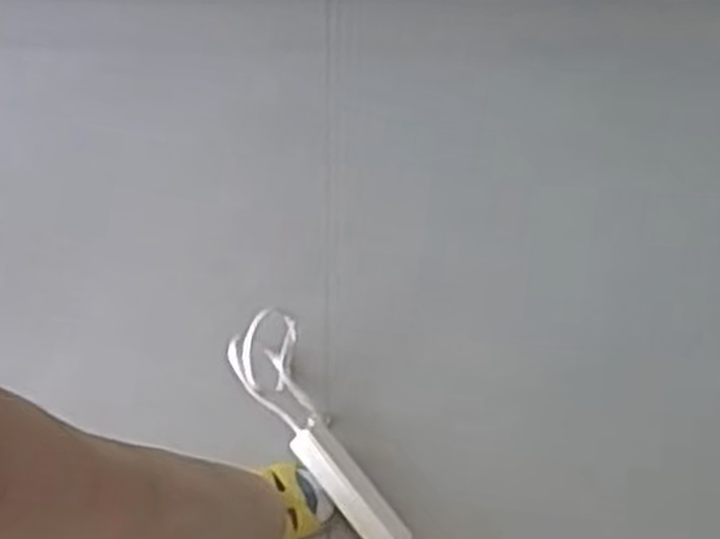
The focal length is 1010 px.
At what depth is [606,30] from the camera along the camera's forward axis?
1562 mm

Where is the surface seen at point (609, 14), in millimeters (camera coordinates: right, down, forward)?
(367, -382, 1567)

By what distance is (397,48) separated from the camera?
59.63 inches

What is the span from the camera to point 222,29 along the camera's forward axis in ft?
4.89

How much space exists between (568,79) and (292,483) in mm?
748

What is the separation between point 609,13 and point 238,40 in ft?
1.83

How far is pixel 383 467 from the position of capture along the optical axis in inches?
50.49

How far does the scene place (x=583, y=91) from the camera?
153.3cm

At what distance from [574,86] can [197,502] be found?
93.5 centimetres

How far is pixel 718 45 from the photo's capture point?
5.137 ft

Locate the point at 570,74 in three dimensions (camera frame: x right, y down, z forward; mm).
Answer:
(305, -289, 1539)

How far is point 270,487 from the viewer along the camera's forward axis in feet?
3.72

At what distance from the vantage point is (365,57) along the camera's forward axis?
1.51 meters

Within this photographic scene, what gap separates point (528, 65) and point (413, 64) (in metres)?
0.17

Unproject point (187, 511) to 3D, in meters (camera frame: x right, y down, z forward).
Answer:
(-0.147, 0.206, 0.853)

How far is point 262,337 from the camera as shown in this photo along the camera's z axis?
47.63 inches
